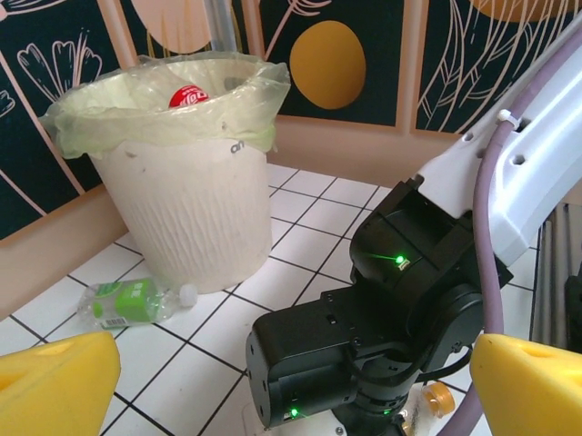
- I want to know how far the surface at (496,67) is from the camera. Measure in mm. Number only.
= 612
- which one closer to camera, the surface at (298,29) or the surface at (28,181)?
= surface at (28,181)
- How much greater is the camera distance to the surface at (315,222) than to the surface at (567,74)? Measure in mm. Number only.
= 517
- Compute the norm of the vector from the surface at (466,314) to the surface at (567,74). Measure in mm. Number only.
= 133
- What's the as-the-crow-flies distance from the surface at (28,181) to the surface at (65,175)? Measure in mm. Number only.
= 58
- What distance separates the surface at (65,175) from the camera? Measure in mm. Number only.
= 611
